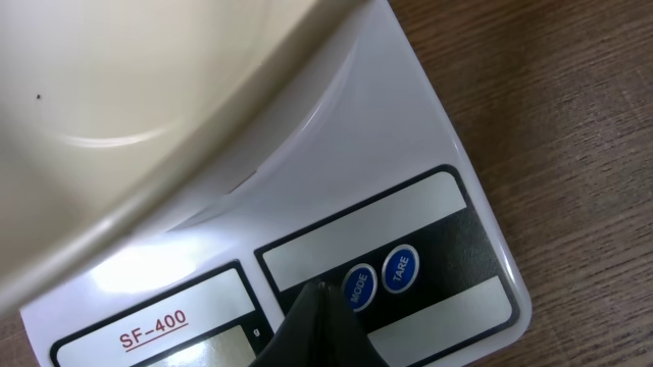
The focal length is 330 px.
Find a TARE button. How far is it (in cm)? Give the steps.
Position in the image: (402, 260)
Endpoints: (400, 245), (400, 292)
Apparent size = 292 - 245 = 47 px
True size ≈ 1.5 cm
Distance = focal length × true size / apparent size = 330 × 1.5 / 47 = 10.5 cm
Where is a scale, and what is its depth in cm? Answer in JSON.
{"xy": [365, 218], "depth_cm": 10.3}
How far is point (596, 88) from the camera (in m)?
0.123
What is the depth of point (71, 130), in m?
0.099
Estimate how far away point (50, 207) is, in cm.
9.8
